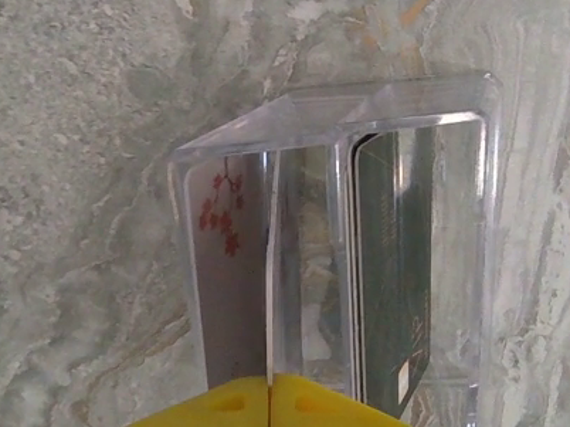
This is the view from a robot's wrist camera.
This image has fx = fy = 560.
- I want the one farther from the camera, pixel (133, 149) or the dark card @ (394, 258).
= pixel (133, 149)
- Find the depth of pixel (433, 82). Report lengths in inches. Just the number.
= 6.2
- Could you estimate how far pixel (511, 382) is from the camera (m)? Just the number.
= 0.197
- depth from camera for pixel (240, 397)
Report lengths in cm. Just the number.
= 8.2
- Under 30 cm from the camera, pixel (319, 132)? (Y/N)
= Y.
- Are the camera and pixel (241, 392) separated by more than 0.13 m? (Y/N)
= N.
